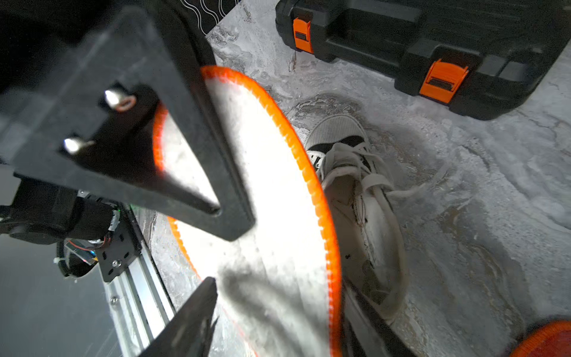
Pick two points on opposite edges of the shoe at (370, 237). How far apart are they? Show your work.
Physical size ≈ 21.4 cm
Edges: (333, 115), (395, 316)
Size in the image = √((395 - 333)² + (316 - 115)²) = 210 px
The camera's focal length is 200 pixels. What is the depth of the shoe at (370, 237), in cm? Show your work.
Distance from the camera = focal length × physical size / size in the image = 200 × 21.4 / 210 = 20.4 cm
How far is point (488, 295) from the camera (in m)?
0.20
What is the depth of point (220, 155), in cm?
7.4
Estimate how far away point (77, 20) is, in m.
0.05
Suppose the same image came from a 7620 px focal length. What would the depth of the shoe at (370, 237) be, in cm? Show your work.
Distance from the camera = focal length × physical size / size in the image = 7620 × 21.4 / 210 = 776.5 cm
